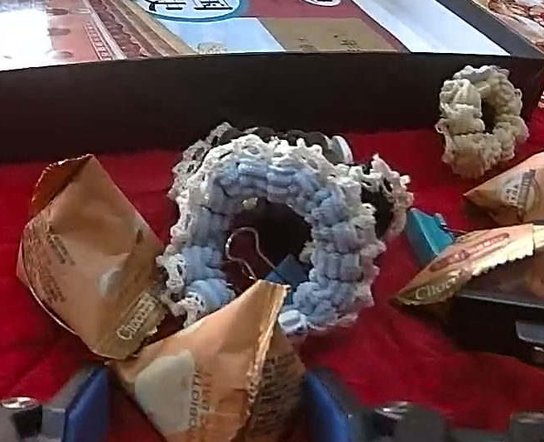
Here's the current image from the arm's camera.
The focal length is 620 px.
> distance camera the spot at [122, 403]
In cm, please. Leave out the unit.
15.6
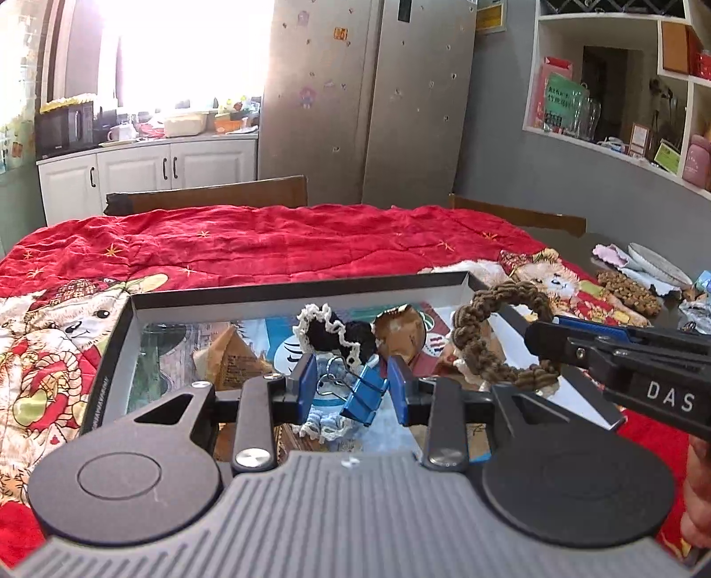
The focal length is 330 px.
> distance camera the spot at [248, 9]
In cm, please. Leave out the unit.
144.6
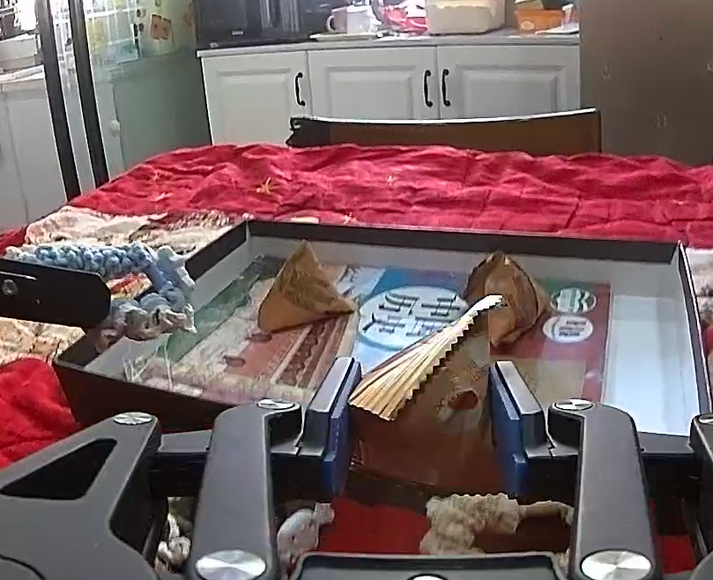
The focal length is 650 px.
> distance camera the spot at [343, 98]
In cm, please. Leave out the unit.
205.0
